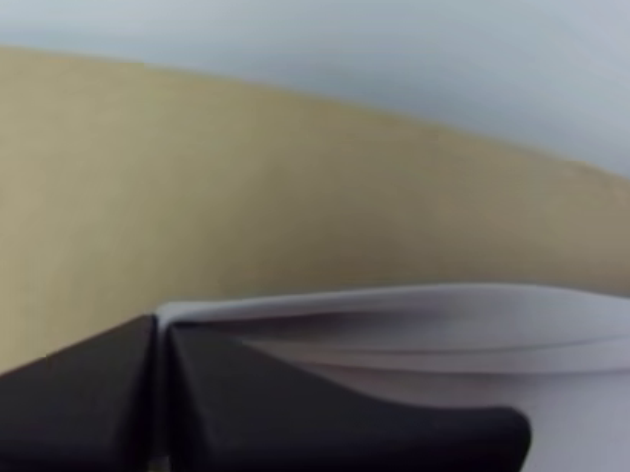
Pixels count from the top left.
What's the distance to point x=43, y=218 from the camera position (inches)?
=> Around 7.4in
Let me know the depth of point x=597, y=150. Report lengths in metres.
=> Around 0.439m
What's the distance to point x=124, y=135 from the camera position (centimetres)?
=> Around 23.1cm
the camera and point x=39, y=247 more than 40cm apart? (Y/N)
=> N
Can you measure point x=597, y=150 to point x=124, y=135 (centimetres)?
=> Around 41.2cm
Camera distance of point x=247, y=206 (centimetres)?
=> Around 23.2cm
